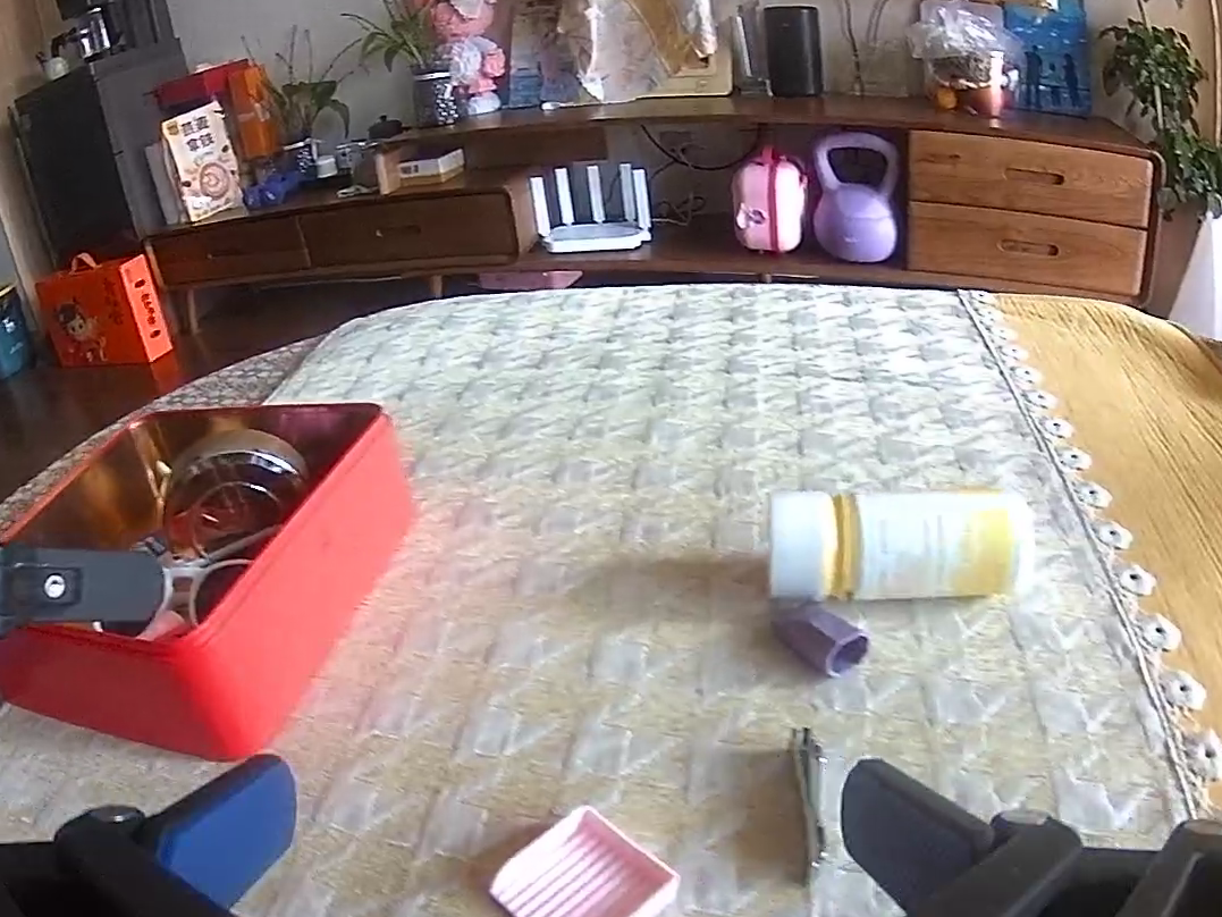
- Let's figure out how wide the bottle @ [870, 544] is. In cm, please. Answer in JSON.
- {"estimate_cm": 4.2}
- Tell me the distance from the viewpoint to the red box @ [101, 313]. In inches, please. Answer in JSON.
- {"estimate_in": 83.0}
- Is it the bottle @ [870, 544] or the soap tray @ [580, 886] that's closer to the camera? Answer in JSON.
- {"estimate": "soap tray"}
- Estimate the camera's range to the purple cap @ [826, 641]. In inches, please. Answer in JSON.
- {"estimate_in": 12.0}
